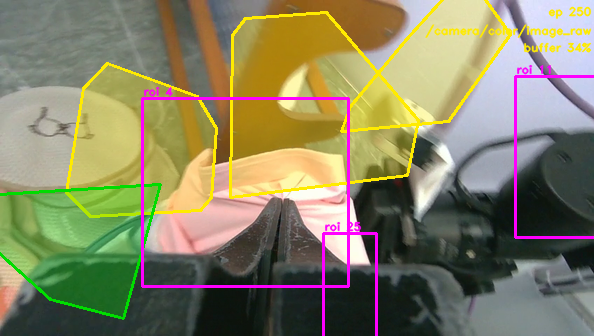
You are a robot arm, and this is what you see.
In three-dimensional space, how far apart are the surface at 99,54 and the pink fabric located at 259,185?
43.2 cm.
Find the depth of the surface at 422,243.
21.0 cm.
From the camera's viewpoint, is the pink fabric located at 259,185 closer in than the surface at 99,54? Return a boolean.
True
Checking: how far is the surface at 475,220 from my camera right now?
22.7 cm.
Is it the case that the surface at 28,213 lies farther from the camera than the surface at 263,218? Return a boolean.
True
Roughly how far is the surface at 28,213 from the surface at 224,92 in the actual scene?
23.0 cm.
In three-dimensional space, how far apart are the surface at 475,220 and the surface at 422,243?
5.2 cm.
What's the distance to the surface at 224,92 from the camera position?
30.0 cm.
